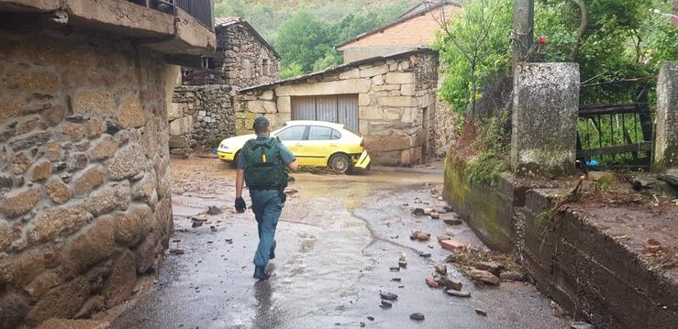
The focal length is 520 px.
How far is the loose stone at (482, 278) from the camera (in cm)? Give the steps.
Opposite edges: (468, 271), (499, 282)
Physical size ≈ 32.3 cm
Size in the image = √((499 − 468)² + (282 − 271)²) = 33 px
Depth = focal length × physical size / size in the image = 520 × 32.3 / 33 = 509.0 cm
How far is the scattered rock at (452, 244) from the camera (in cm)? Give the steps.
Opposite edges: (439, 242), (464, 246)
Physical size ≈ 31.0 cm
Size in the image = √((464 − 439)² + (246 − 242)²) = 25 px
Depth = focal length × physical size / size in the image = 520 × 31.0 / 25 = 644.8 cm
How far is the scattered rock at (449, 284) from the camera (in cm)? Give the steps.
Opposite edges: (440, 279), (462, 287)
Physical size ≈ 22.1 cm
Size in the image = √((462 − 440)² + (287 − 279)²) = 23 px
Depth = focal length × physical size / size in the image = 520 × 22.1 / 23 = 499.7 cm
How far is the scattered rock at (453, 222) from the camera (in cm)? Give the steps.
Opposite edges: (443, 221), (462, 222)
Physical size ≈ 28.7 cm
Size in the image = √((462 − 443)² + (222 − 221)²) = 19 px
Depth = focal length × physical size / size in the image = 520 × 28.7 / 19 = 785.5 cm
